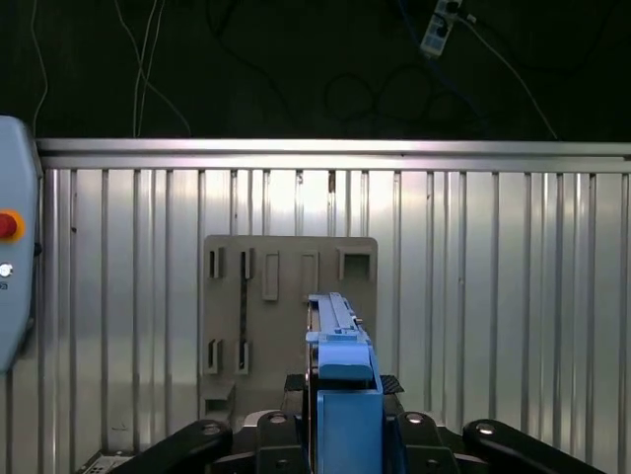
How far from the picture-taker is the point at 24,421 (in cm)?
48.2

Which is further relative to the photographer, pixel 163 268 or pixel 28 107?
pixel 28 107

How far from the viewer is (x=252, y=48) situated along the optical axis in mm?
1300

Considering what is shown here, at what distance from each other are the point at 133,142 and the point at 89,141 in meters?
0.055

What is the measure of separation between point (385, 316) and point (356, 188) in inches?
6.29

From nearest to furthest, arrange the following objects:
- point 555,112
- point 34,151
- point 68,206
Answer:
point 34,151 < point 68,206 < point 555,112

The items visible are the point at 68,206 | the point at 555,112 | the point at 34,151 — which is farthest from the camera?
the point at 555,112

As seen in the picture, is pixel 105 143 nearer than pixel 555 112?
Yes

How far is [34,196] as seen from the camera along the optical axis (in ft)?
1.444

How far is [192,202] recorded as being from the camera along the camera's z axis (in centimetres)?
47.7

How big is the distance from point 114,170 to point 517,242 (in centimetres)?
50.0

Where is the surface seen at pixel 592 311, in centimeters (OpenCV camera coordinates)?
(34.0, 8.4, 47.2)

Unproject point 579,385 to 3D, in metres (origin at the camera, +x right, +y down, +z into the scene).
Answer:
(0.324, 0.174, 0.472)

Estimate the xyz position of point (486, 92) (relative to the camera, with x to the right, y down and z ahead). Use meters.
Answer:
(0.575, -0.501, 1.292)

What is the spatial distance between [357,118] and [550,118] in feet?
2.125

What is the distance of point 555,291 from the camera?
473 millimetres

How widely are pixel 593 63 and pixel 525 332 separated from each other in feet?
4.185

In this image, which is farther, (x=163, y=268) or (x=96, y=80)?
(x=96, y=80)

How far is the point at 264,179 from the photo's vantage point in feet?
1.574

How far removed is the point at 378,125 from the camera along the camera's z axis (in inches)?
50.95

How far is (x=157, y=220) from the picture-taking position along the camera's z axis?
477 mm

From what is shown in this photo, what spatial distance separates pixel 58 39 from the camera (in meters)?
1.323

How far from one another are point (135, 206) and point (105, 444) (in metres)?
0.297
